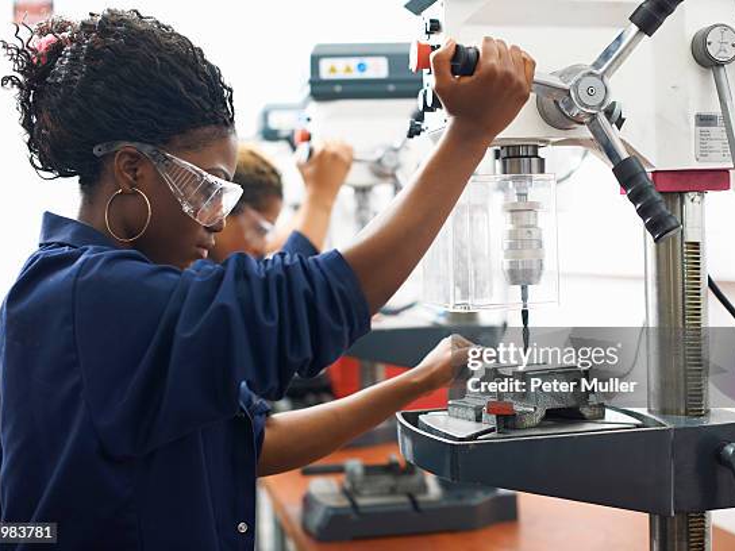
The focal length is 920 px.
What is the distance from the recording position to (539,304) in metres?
1.05

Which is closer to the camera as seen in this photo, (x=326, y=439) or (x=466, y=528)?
(x=326, y=439)

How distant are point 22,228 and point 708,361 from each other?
2.89 meters

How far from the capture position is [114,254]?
91 cm

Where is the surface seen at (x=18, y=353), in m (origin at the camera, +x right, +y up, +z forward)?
(-0.36, -0.08, 0.94)

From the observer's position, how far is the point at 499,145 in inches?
39.1

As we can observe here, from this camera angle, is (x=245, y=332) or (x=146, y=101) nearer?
(x=245, y=332)

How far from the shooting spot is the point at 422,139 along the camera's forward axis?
1225 millimetres

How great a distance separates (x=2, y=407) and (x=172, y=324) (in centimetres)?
27

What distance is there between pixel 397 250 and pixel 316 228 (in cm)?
94

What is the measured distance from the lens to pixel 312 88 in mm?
1998

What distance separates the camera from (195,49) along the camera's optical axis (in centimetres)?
104

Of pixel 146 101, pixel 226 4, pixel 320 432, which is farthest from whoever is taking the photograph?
pixel 226 4

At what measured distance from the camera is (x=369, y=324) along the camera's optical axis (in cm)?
85

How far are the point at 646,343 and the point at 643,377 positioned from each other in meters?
0.04

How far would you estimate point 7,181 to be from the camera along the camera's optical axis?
10.9ft

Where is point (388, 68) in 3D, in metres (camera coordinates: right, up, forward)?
(0.05, 0.45, 2.02)

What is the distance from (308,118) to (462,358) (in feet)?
3.23

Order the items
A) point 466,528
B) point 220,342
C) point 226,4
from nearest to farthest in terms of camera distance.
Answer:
point 220,342
point 466,528
point 226,4

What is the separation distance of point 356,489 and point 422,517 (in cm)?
18

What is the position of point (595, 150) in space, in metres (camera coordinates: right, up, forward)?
(0.25, 0.14, 1.03)

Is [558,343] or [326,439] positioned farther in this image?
[326,439]

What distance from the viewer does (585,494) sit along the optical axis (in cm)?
92
